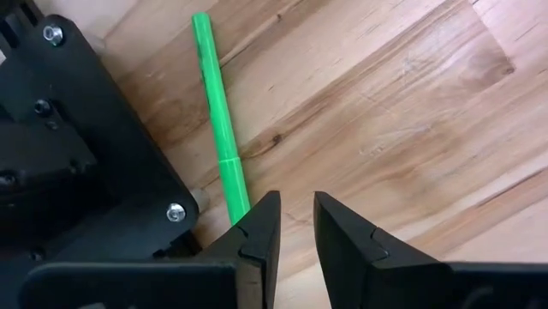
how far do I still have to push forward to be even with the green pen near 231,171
3.3 centimetres.
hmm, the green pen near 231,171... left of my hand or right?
Left.
